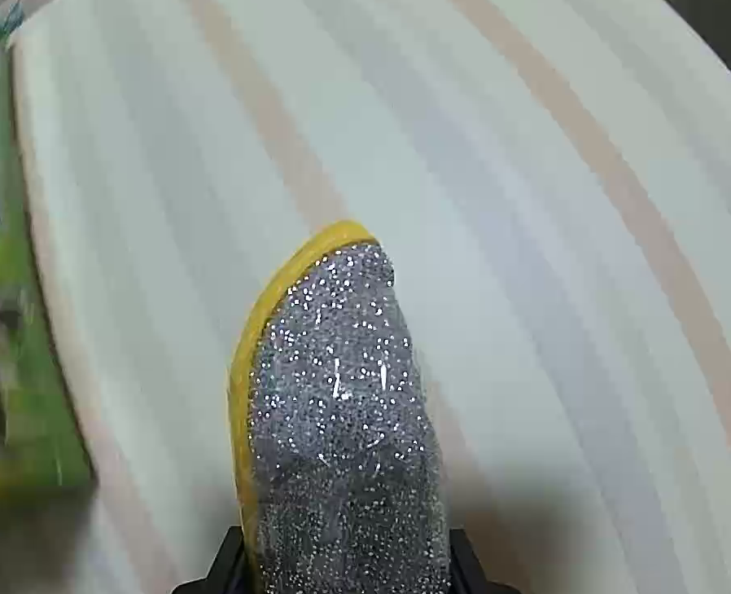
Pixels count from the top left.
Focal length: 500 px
| the point at x=357, y=237 range from camera (cm) | 10.8 |
| measured depth of the point at x=260, y=181 (cm) | 15.0 |
| which nearer the point at x=318, y=38 or the point at x=652, y=517 | point at x=652, y=517 |
| the point at x=115, y=434 depth (cm) | 13.6 |
| closer: the point at x=191, y=15 or the point at x=510, y=205 | point at x=510, y=205 |
| Distance (the point at x=260, y=181, the point at x=115, y=434) (cm) | 8.9 |
